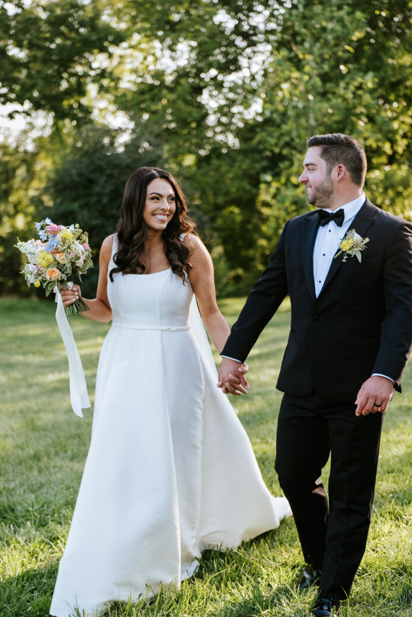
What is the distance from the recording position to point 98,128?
850 inches

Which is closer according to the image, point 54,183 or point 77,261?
point 77,261

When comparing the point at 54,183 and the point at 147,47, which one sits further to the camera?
the point at 147,47

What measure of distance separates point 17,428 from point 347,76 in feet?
51.3

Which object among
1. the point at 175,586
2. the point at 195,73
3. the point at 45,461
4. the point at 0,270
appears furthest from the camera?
the point at 0,270

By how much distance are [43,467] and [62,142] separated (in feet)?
71.0

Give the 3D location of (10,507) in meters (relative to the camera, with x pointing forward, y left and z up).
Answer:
(5.08, 1.40, -1.42)

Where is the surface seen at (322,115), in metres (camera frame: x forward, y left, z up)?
(20.01, -3.25, 5.35)

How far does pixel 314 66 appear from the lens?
65.9 feet

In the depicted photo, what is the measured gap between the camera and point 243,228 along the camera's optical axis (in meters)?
30.0

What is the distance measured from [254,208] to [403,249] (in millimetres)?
26064

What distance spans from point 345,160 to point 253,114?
66.7 ft

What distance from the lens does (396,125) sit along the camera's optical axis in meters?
21.4

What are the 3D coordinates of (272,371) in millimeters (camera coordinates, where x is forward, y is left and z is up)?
(10251, -955, -908)

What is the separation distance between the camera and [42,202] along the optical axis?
22556 millimetres

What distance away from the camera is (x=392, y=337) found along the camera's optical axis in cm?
317

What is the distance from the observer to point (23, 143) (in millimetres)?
34984

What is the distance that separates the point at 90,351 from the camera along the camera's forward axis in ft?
41.1

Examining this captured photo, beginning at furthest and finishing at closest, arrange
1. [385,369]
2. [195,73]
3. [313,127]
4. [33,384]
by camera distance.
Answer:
1. [195,73]
2. [313,127]
3. [33,384]
4. [385,369]

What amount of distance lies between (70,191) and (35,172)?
591 inches

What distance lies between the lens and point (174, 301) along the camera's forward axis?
13.5ft

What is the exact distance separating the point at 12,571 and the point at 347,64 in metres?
20.9

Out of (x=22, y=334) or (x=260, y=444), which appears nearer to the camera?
(x=260, y=444)
